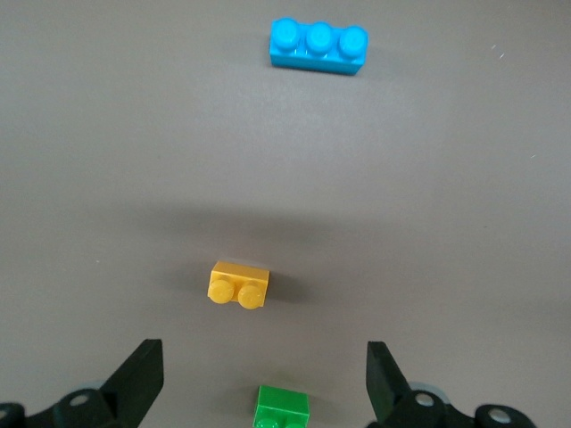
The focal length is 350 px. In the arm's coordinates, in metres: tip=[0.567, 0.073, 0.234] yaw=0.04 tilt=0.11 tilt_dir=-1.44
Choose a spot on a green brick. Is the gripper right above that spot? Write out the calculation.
Green brick: at (280, 407)
Where the gripper would land: (277, 230)
Gap right in the image ≈ 0.000 m
Gap up in the image ≈ -0.207 m
Image right, in the arm's axes = (cos(yaw), sin(yaw)) = (cos(0.04), sin(0.04)) = (0.999, 0.040)
Image up, in the arm's axes = (-sin(yaw), cos(yaw)) = (-0.040, 0.999)
Move = gap right × image right + gap up × image up = 0.000 × (0.999, 0.040) + (-0.207) × (-0.040, 0.999) = (0.008, -0.207) m
Target = tip + move = (0.567, 0.073) + (0.008, -0.207) = (0.575, -0.134) m
Distance to move = √(0.008² + (-0.207)²) = 0.207 m
Lined up (within 0.02 m)? 0.207 ≥ 0.02, so no
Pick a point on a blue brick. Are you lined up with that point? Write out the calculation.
Blue brick: at (318, 46)
Where the gripper would land: (277, 230)
Gap right in the image ≈ 0.043 m
Gap up in the image ≈ 0.186 m
Image right, in the arm's axes = (cos(yaw), sin(yaw)) = (cos(0.04), sin(0.04)) = (0.999, 0.040)
Image up, in the arm's axes = (-sin(yaw), cos(yaw)) = (-0.040, 0.999)
Move = gap right × image right + gap up × image up = 0.043 × (0.999, 0.040) + 0.186 × (-0.040, 0.999) = (0.036, 0.188) m
Target = tip + move = (0.567, 0.073) + (0.036, 0.188) = (0.603, 0.261) m
Distance to move = √(0.036² + 0.188²) = 0.191 m
Lined up (within 0.02 m)? 0.191 ≥ 0.02, so no
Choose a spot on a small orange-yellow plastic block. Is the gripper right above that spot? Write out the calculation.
Small orange-yellow plastic block: at (235, 283)
Where the gripper would land: (277, 230)
Gap right in the image ≈ -0.046 m
Gap up in the image ≈ -0.048 m
Image right, in the arm's axes = (cos(yaw), sin(yaw)) = (cos(0.04), sin(0.04)) = (0.999, 0.040)
Image up, in the arm's axes = (-sin(yaw), cos(yaw)) = (-0.040, 0.999)
Move = gap right × image right + gap up × image up = -0.046 × (0.999, 0.040) + (-0.048) × (-0.040, 0.999) = (-0.044, -0.050) m
Target = tip + move = (0.567, 0.073) + (-0.044, -0.050) = (0.523, 0.023) m
Distance to move = √((-0.044)² + (-0.050)²) = 0.067 m
Lined up (within 0.02 m)? 0.067 ≥ 0.02, so no
